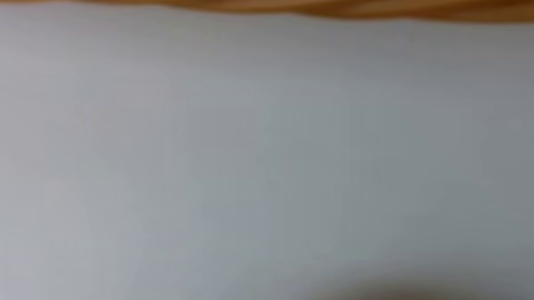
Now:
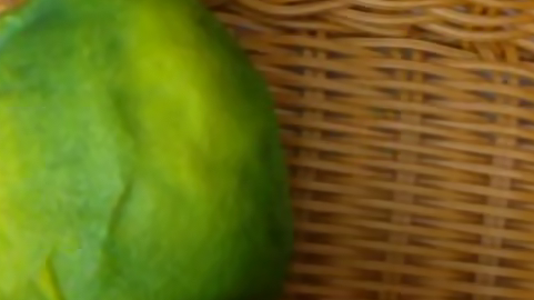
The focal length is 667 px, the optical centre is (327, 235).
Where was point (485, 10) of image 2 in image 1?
out of view
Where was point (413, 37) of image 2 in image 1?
out of view
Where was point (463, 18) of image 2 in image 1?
out of view
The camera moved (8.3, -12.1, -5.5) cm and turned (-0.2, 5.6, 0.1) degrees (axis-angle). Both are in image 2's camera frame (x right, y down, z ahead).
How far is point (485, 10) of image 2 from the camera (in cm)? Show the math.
In image 1: out of view, so can't triangulate
Depth ~ 17.8 cm
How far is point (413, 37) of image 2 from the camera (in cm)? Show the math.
In image 1: out of view, so can't triangulate
Depth ~ 17.9 cm
